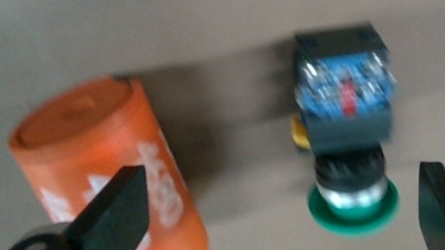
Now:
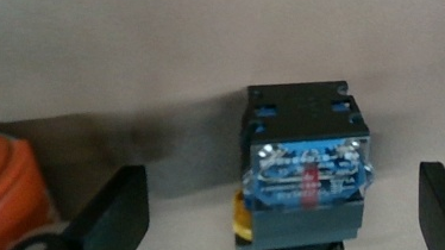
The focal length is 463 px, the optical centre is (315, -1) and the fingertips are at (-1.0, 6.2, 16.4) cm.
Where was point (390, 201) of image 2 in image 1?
[417, 121]
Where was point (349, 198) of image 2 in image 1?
[380, 106]
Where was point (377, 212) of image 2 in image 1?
[408, 129]
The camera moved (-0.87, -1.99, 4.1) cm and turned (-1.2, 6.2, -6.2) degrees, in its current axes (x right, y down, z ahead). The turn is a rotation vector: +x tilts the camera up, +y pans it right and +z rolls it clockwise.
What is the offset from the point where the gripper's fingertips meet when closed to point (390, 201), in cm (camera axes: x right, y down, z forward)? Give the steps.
Match in image 1: (417, 121)
Lens distortion: small
Corrected for the turn = (417, 121) rotated by (1.2, -6.2, 6.2) degrees = (352, 116)
Shift in y = 116 - 201 = -85 px
Pixels from centre = 116 - (-1) = 117 px
Depth = (focal length * move down - pixels from centre * move ahead) / shift = (463 * (-1.99) - 117 * 4.1) / (-85) = (-921.37 - 479.7) / (-85) = -1401.07 / (-85) = 16.5 cm
Right of the camera = (x - centre x) * depth / focal length = (390 - 315) * 16.5 / 463 = 2.7 cm
Down from the camera = (y - centre y) * depth / focal length = (201 - (-1)) * 16.5 / 463 = 7.2 cm
Offset = (right, down, depth) - fingertips = (2.7, 7.2, 16.5) - (-1.0, 6.2, 16.4) = (3.7, 1.0, 0.1) cm
Would the fingertips close on that exact spot? maybe
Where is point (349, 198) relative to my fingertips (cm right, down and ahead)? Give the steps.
Match in image 1: (380, 106)
Lens distortion: small
Corrected for the turn = (380, 106) rotated by (1.2, -6.2, 6.2) degrees = (318, 99)
Shift in y = 99 - 198 = -99 px
Pixels from centre = 99 - (-1) = 100 px
Depth = (focal length * move down - pixels from centre * move ahead) / shift = (463 * (-1.99) - 100 * 4.1) / (-99) = (-921.37 - 410) / (-99) = -1331.37 / (-99) = 13.4 cm
Right of the camera = (x - centre x) * depth / focal length = (349 - 315) * 13.4 / 463 = 1.0 cm
Down from the camera = (y - centre y) * depth / focal length = (198 - (-1)) * 13.4 / 463 = 5.8 cm
Offset = (right, down, depth) - fingertips = (1.0, 5.8, 13.4) - (-1.0, 6.2, 16.4) = (2.0, -0.4, -3.0) cm
Would the fingertips close on that exact spot? maybe
